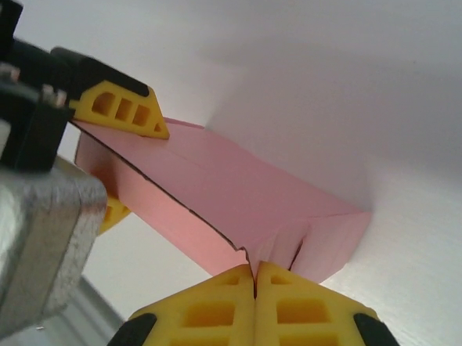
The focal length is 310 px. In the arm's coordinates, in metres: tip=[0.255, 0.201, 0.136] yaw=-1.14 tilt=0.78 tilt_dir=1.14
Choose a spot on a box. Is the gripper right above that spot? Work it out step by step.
Box: at (235, 197)
Where the gripper would land: (301, 257)
Offset right in the picture ≈ -0.019 m
Offset up in the picture ≈ 0.024 m
Picture right, in the arm's axes = (cos(yaw), sin(yaw)) = (cos(-1.14), sin(-1.14)) = (0.418, -0.909)
Picture up, in the arm's axes = (-sin(yaw), cos(yaw)) = (0.909, 0.418)
Move = offset right · picture right + offset up · picture up = -0.019 · (0.418, -0.909) + 0.024 · (0.909, 0.418) = (0.014, 0.027) m
Target = tip + move = (0.255, 0.201) + (0.014, 0.027) = (0.269, 0.228) m
Length of the move = √(0.014² + 0.027²) = 0.030 m
Lined up (within 0.02 m)? 0.030 ≥ 0.02, so no
